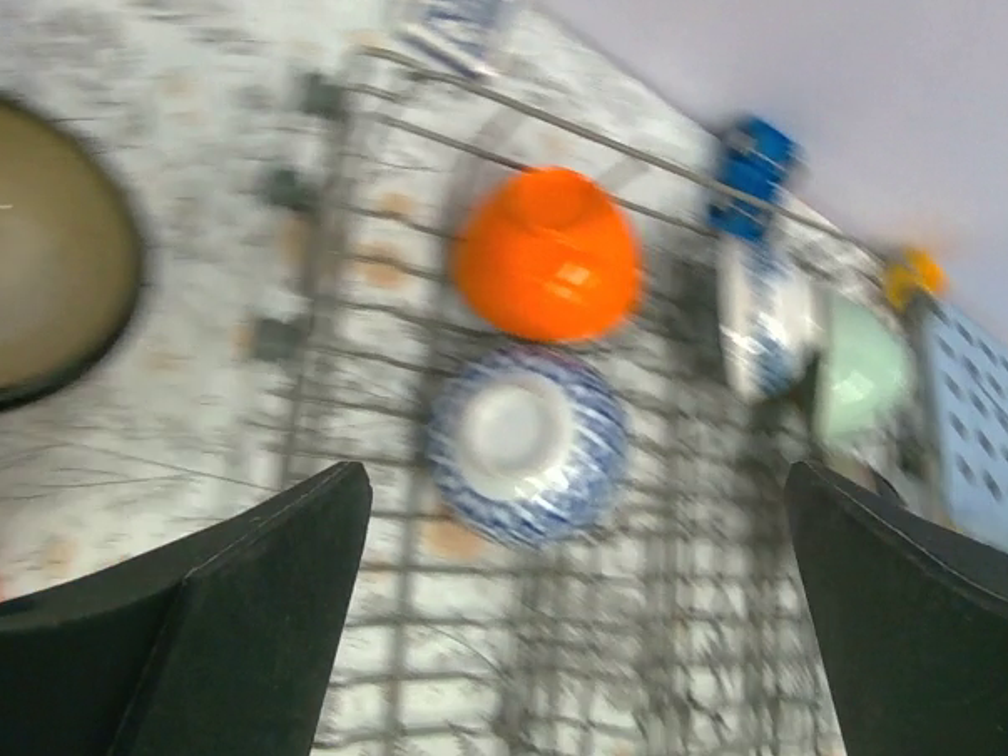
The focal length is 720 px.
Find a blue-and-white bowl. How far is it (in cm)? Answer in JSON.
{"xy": [527, 450], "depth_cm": 36.2}
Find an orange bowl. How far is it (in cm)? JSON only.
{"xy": [545, 263], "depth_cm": 39.6}
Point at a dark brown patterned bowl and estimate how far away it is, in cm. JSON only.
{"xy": [10, 229], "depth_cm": 26.9}
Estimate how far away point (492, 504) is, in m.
0.368
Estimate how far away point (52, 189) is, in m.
0.278
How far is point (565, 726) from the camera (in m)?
0.441
